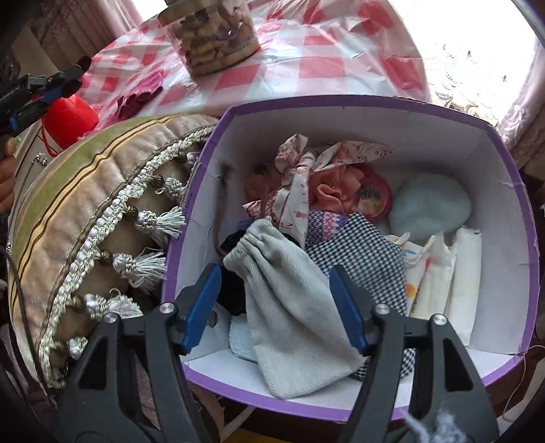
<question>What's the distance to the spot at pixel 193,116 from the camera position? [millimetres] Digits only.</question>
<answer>203</answer>
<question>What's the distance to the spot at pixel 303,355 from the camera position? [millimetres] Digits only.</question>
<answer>123</answer>
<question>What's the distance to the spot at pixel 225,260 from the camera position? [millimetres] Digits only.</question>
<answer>159</answer>
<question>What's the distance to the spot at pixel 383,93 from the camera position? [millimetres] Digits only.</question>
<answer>172</answer>
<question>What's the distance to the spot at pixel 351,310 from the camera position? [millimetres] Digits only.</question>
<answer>77</answer>
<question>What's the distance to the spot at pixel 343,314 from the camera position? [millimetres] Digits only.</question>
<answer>86</answer>
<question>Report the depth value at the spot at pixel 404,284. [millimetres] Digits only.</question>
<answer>150</answer>
